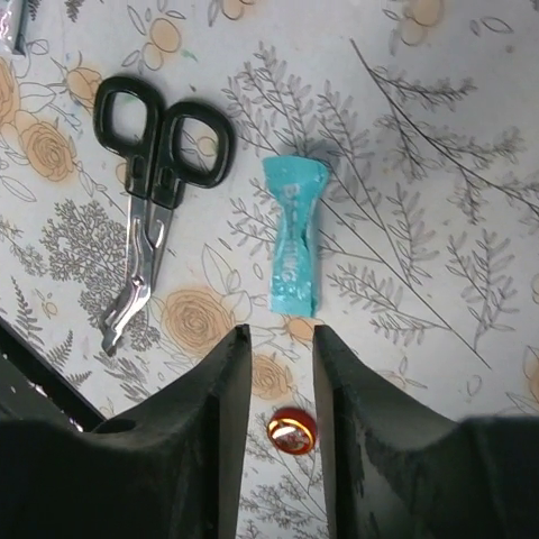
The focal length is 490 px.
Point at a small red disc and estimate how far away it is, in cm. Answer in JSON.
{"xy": [291, 427], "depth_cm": 24.2}
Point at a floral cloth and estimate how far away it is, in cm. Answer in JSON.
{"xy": [529, 128], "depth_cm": 15.9}
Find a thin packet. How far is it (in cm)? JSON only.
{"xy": [298, 174], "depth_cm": 17.9}
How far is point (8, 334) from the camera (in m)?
0.29
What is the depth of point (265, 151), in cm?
19.0
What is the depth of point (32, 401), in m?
0.31
